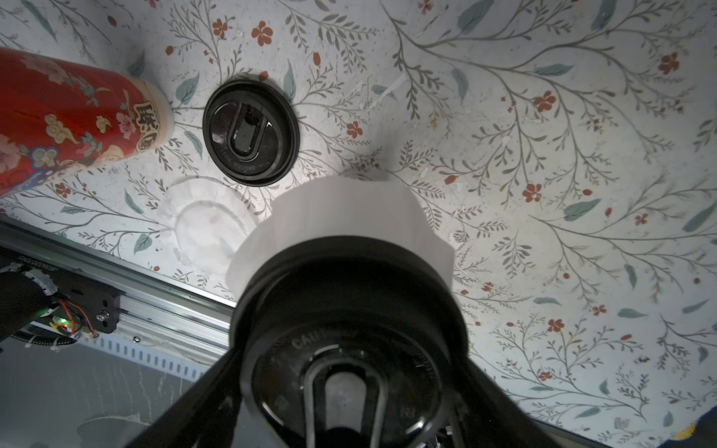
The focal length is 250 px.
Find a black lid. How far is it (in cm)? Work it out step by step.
Position in the image: (250, 126)
Endpoints: (204, 139), (298, 126)
Apparent size = √((298 - 204)² + (139 - 126)²) = 95 px
Real size ≈ 8.4 cm
Distance from the camera = focal length · real size / apparent size = 250 · 8.4 / 95 = 22.1 cm
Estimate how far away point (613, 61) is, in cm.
20.2
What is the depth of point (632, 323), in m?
0.290
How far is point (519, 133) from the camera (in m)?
0.225
